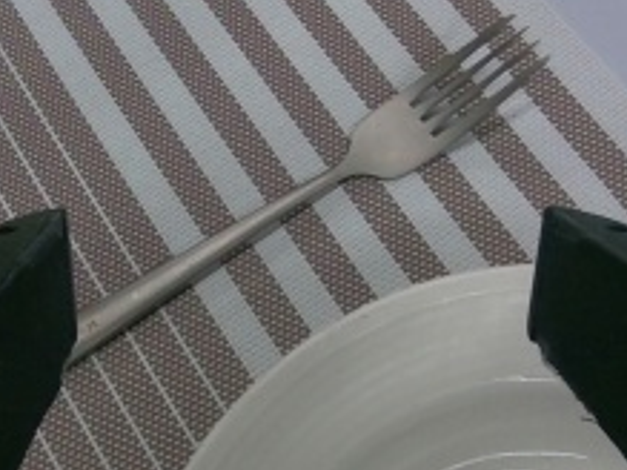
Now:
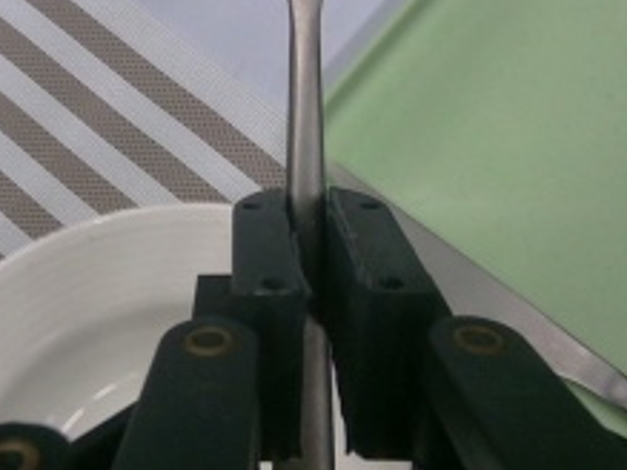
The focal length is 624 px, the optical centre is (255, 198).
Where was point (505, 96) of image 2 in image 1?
out of view
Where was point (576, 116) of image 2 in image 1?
out of view
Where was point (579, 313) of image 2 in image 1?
out of view
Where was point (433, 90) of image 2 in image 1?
out of view
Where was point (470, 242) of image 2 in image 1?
out of view
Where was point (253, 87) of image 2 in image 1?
out of view
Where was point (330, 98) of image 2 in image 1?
out of view
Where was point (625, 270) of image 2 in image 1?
out of view
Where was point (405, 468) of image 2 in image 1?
out of view
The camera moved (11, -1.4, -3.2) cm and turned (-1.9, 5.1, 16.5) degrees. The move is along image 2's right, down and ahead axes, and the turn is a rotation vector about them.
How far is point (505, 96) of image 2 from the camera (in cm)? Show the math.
Match in image 1: out of view, so can't triangulate
Estimated depth ≈ 23.1 cm
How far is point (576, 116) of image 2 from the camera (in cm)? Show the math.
Match in image 1: out of view, so can't triangulate
Estimated depth ≈ 22.9 cm
